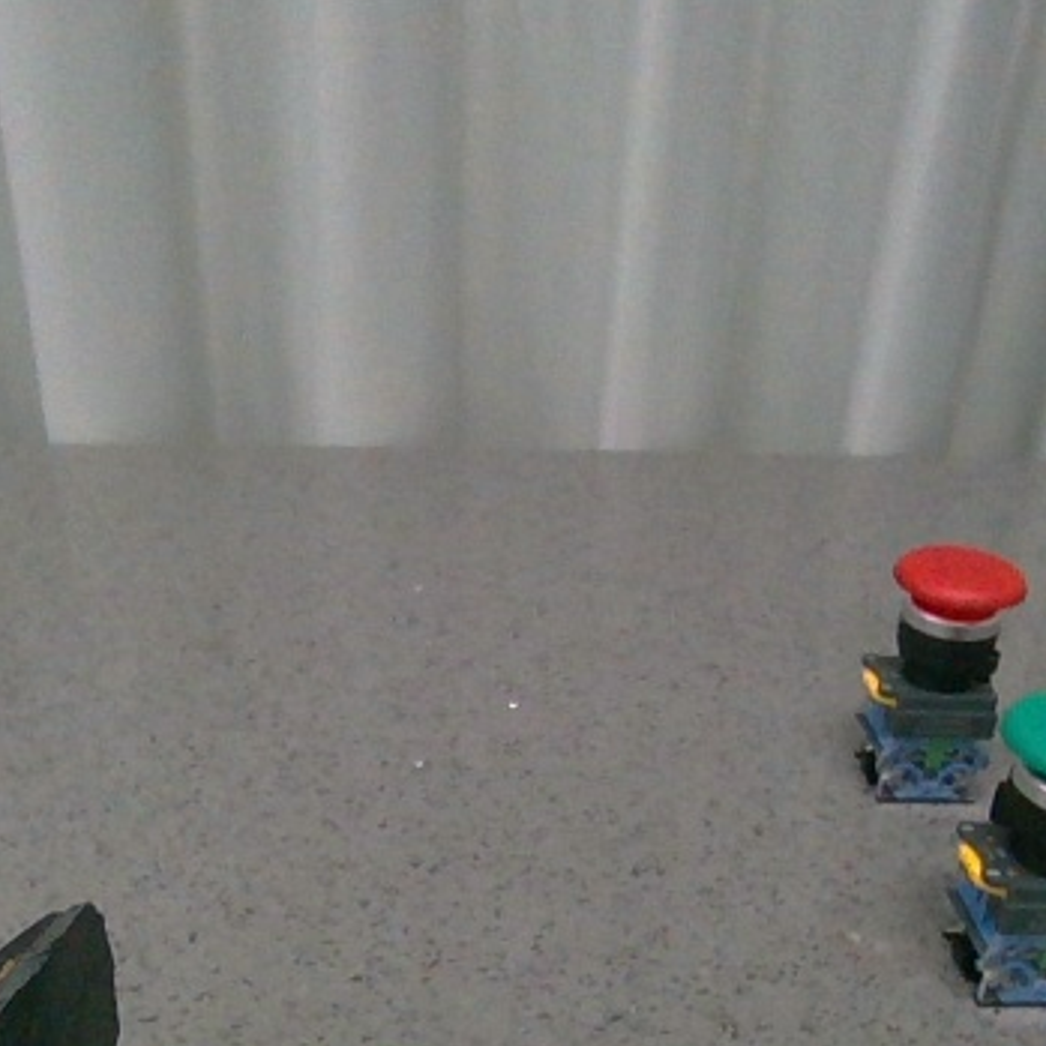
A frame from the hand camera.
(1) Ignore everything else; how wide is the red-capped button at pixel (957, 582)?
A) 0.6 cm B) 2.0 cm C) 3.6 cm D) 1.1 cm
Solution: C)
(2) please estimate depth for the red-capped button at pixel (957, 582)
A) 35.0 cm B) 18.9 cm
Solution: A)
